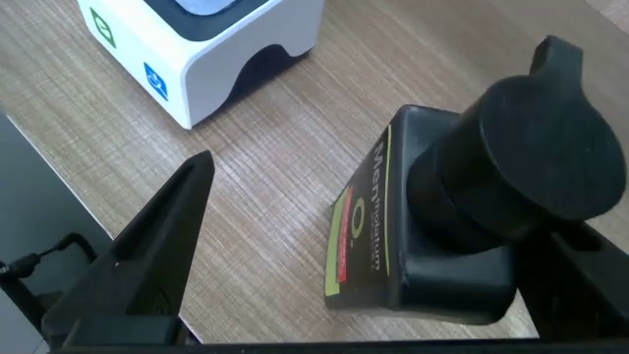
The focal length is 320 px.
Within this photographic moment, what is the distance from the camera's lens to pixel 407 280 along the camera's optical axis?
0.086 metres

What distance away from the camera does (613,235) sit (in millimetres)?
236

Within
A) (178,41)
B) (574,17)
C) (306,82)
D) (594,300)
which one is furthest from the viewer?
(574,17)

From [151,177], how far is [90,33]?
0.108 meters

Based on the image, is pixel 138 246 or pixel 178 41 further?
pixel 178 41

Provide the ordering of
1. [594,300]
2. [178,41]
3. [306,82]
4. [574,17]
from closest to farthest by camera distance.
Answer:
[594,300] → [178,41] → [306,82] → [574,17]

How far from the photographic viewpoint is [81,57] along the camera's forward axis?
196 millimetres

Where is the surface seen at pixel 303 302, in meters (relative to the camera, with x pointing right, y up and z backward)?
(-0.006, -0.068, -0.172)

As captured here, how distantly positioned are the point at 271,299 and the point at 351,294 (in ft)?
0.194

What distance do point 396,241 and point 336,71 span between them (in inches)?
6.76

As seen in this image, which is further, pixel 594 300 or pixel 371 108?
pixel 371 108

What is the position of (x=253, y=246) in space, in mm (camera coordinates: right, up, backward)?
(-34, -39, -177)

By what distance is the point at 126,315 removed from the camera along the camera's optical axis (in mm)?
61

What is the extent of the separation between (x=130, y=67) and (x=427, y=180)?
0.599 feet

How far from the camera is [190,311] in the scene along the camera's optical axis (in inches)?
6.29

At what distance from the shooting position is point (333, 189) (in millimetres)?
200

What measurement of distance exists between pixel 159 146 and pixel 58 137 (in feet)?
0.172

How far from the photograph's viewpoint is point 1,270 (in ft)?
1.917

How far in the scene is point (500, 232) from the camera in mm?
75

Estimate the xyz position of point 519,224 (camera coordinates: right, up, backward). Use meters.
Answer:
(0.045, -0.011, -0.070)

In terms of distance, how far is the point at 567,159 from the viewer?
6.9 cm

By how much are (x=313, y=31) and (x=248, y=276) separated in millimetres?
159

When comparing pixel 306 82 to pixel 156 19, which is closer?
pixel 156 19
